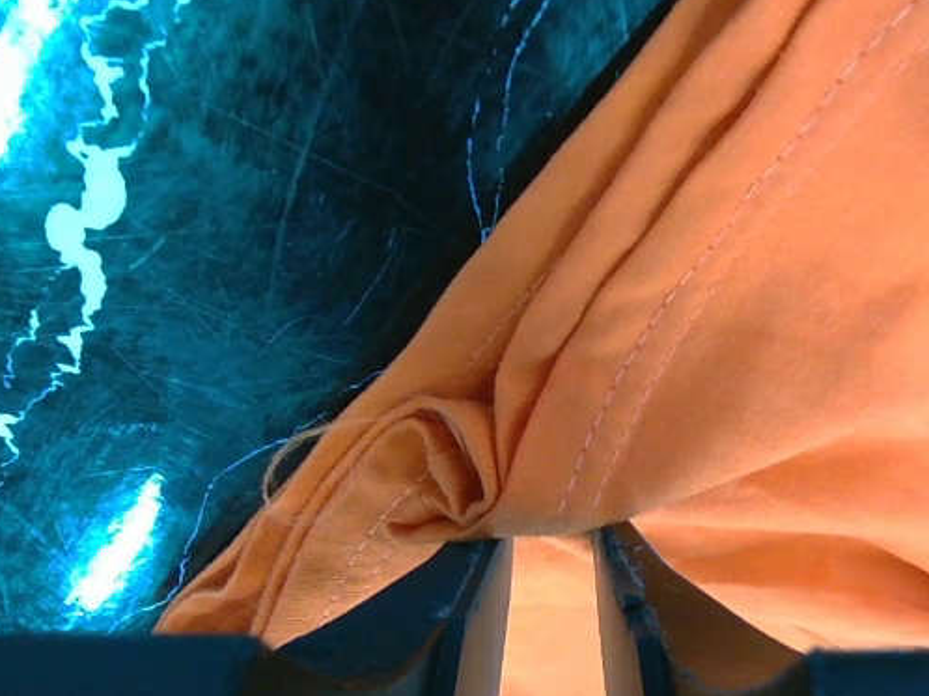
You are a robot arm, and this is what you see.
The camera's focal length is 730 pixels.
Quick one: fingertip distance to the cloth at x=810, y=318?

6.4 centimeters

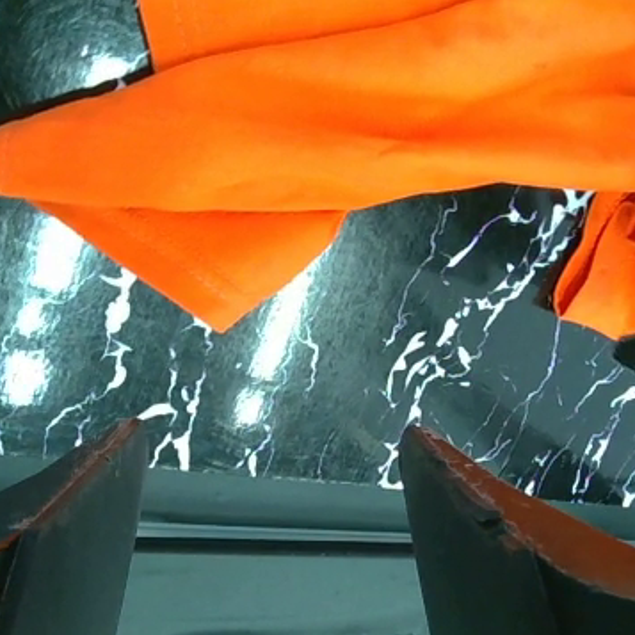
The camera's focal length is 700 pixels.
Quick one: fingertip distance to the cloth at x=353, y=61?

14.6 centimeters

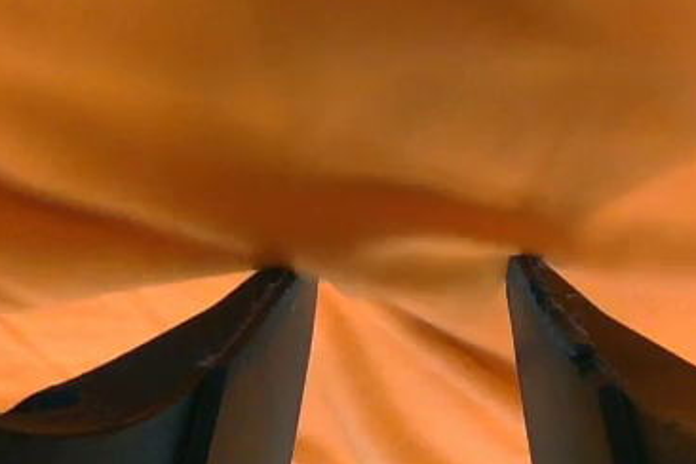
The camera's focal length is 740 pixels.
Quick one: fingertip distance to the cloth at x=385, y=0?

6.5 centimeters

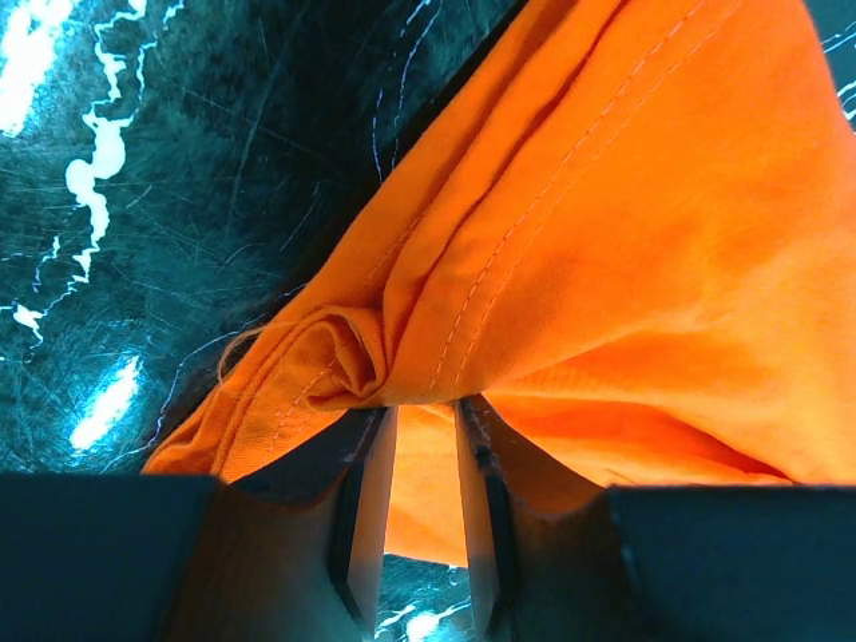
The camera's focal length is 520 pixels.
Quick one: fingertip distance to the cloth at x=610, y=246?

6.4 centimeters

